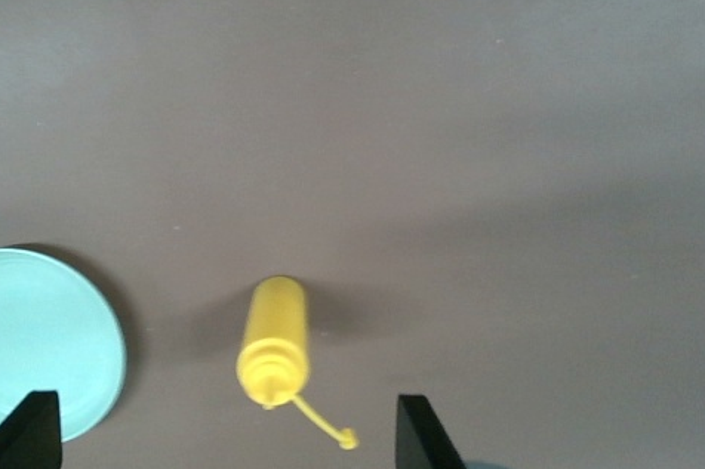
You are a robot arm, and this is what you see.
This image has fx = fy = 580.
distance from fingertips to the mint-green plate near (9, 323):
17.5 inches.
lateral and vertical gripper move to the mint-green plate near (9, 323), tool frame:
Left: 9.1 inches and down: 3.9 inches.
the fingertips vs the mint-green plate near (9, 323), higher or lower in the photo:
Lower.
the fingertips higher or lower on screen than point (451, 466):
Higher.
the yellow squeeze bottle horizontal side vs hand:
Right.
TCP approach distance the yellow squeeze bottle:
8.1 inches.
